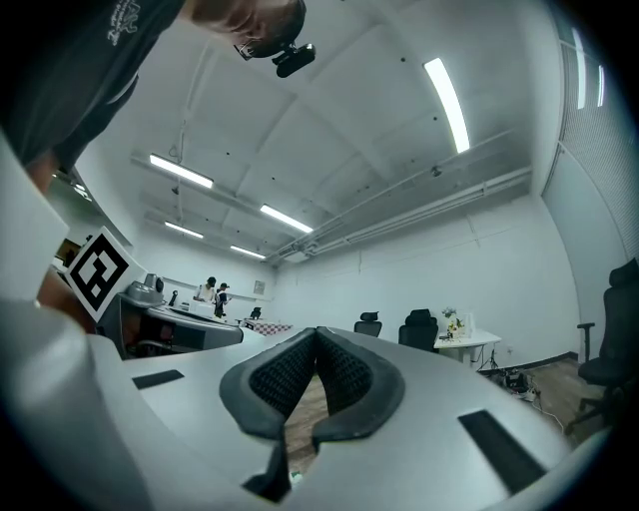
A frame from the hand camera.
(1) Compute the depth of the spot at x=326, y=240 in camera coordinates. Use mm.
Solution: 4429 millimetres
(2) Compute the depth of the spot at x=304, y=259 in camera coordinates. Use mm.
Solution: 5115 millimetres
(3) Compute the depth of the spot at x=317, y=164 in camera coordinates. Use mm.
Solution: 2689 millimetres
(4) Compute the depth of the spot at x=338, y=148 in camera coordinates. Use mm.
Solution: 2372 millimetres
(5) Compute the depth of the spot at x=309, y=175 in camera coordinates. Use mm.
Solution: 2929 millimetres
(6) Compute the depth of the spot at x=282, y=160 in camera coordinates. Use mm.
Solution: 2600 millimetres
